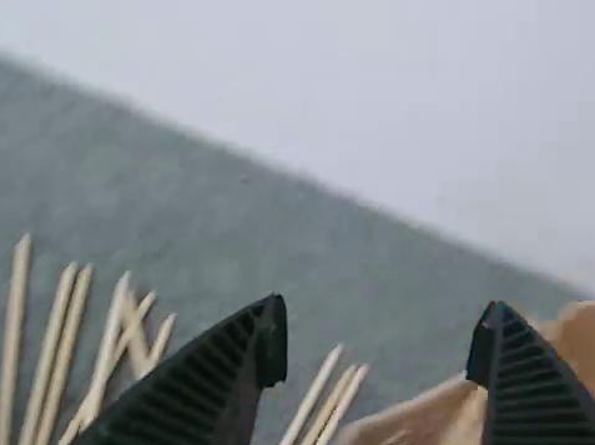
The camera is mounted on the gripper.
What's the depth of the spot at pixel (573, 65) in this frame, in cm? 36.5
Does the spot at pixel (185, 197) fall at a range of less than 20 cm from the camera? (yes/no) no
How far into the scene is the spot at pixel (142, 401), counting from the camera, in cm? 9.2
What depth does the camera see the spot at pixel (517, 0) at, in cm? 35.3
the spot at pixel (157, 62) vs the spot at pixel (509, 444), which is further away spot at pixel (157, 62)
